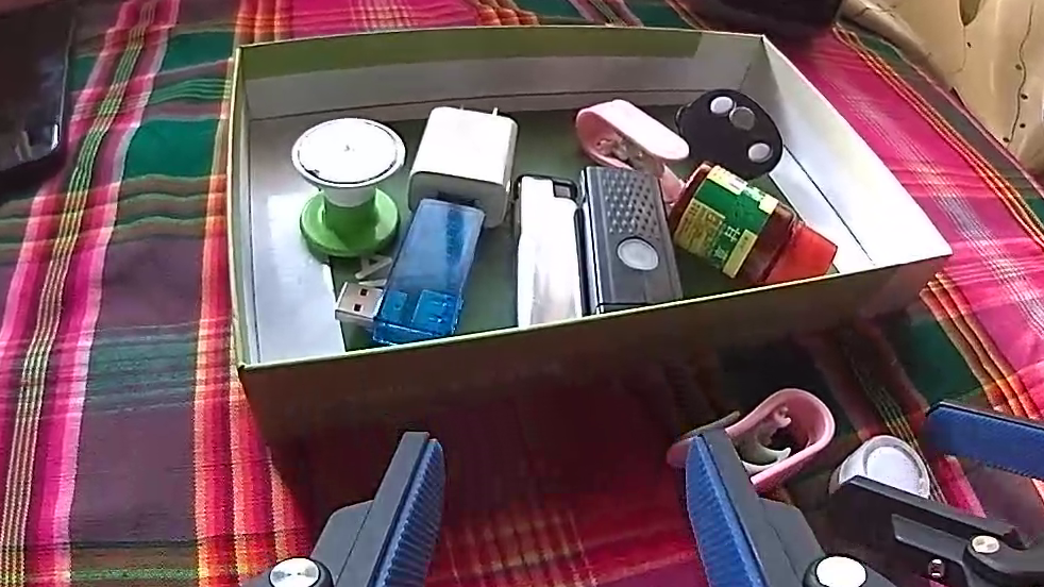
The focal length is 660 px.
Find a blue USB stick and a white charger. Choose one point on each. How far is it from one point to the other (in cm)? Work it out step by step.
Blue USB stick: at (434, 261), depth ≈ 18.6 cm
White charger: at (464, 160), depth ≈ 21.0 cm
Difference across the image ≈ 3.4 cm
Depth difference = 21.0 − 18.6 = 2.4 cm
Straight-line distance = √(difference across the image² + depth difference²) = √(3.4² + 2.4²) = 4.2 cm
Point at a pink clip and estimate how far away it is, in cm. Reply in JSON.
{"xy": [617, 135], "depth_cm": 24.6}
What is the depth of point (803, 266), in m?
0.206
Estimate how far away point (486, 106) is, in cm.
26.8
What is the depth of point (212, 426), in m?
0.154
